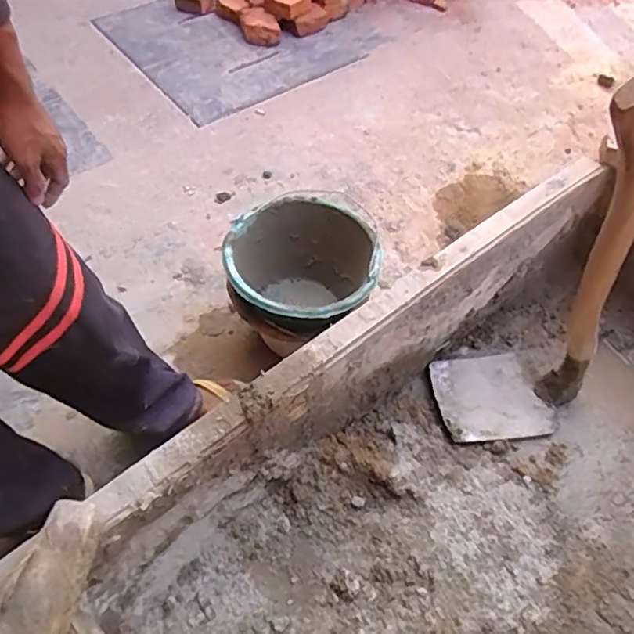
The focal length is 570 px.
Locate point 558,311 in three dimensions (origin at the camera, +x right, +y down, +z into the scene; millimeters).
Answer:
(497, -10, 1181)

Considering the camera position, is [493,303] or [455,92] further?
[455,92]

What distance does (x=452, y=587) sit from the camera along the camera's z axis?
0.83m

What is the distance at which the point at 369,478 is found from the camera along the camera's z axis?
93.1 cm

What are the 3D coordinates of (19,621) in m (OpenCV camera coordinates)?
(-0.287, 0.293, 0.552)

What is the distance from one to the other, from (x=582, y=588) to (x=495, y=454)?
0.796 feet

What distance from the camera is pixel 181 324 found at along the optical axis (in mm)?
1168

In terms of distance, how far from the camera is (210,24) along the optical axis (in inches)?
70.06

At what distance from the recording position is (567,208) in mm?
1044

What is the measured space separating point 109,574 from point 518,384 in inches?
30.79

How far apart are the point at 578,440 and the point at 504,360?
195 mm

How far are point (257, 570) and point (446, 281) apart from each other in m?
0.53

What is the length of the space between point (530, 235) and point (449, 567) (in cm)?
56.4

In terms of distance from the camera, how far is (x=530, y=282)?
1.22m

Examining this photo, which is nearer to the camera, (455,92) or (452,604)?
(452,604)

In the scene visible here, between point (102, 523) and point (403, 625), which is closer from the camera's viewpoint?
point (102, 523)

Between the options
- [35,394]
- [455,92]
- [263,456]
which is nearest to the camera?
[263,456]

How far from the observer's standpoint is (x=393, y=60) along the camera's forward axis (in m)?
1.75

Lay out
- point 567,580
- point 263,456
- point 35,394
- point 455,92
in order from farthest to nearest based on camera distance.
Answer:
point 455,92 → point 35,394 → point 567,580 → point 263,456

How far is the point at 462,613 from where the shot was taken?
81.6cm

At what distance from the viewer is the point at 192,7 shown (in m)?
1.82

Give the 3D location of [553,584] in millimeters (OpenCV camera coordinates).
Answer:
(377, 426, 915)

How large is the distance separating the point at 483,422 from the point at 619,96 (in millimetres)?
672
